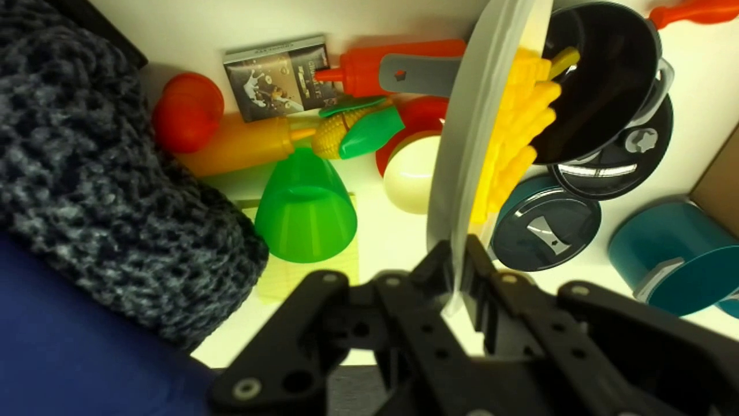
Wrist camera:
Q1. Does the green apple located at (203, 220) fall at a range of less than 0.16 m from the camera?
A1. This photo doesn't show any green apple.

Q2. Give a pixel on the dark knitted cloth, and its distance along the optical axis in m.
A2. (98, 173), 0.203 m

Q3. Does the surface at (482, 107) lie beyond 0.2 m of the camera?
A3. no

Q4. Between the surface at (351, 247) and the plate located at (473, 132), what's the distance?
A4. Just about 0.323 m.

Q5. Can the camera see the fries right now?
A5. yes

